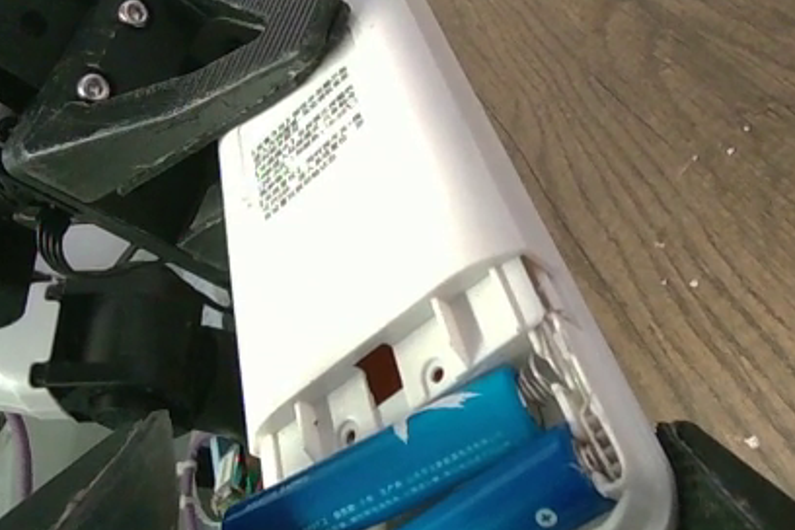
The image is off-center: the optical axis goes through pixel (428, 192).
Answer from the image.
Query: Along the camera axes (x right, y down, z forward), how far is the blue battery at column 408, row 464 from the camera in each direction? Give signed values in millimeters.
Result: (-2, 33, 91)
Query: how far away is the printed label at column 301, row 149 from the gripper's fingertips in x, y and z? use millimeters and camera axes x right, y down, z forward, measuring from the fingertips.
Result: (-24, -42, 41)
